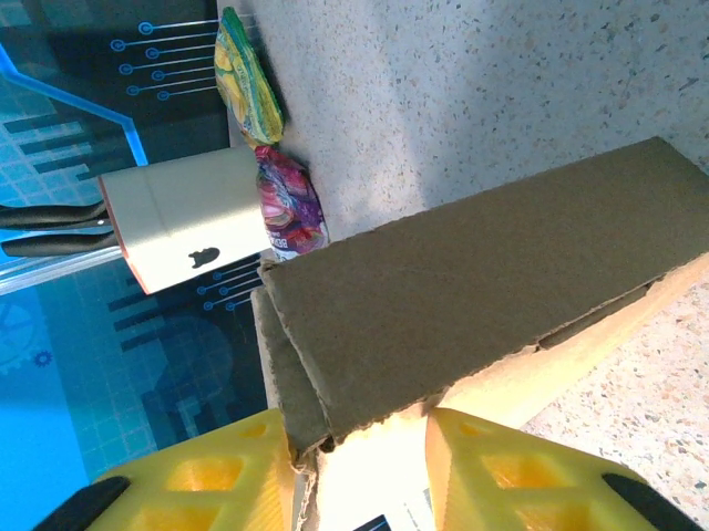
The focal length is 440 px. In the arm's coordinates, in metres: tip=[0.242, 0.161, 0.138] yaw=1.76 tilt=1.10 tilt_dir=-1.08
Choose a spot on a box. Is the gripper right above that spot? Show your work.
Box: pixel (479, 303)
Going straight down, the gripper lands at: (362, 430)
Offset right in the image ≈ -0.004 m
Offset up in the image ≈ 0.019 m
Image right, in the arm's axes = (cos(yaw), sin(yaw)) = (cos(1.76), sin(1.76)) = (-0.188, 0.982)
Image up, in the arm's axes = (-sin(yaw), cos(yaw)) = (-0.982, -0.188)
Move = offset right · image right + offset up · image up = -0.004 · (-0.188, 0.982) + 0.019 · (-0.982, -0.188) = (-0.018, -0.007) m
Target = tip + move = (0.242, 0.161) + (-0.018, -0.007) = (0.224, 0.154) m
Length of the move = √((-0.018)² + (-0.007)²) = 0.019 m
Lined up (within 0.02 m)? 0.019 < 0.02, so yes
